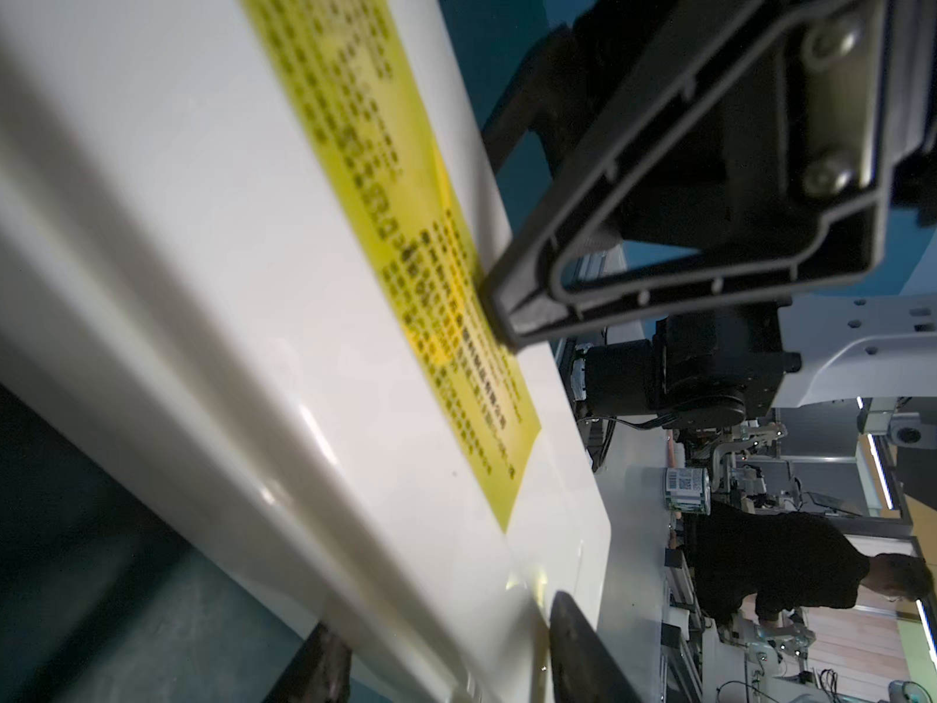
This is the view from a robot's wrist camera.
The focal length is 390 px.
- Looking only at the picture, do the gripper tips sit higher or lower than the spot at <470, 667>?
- In the picture, the gripper tips appear higher than the spot at <470, 667>.
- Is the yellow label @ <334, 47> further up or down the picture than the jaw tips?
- In the picture, the yellow label @ <334, 47> appears further up.
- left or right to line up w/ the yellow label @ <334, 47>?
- Easy: left.
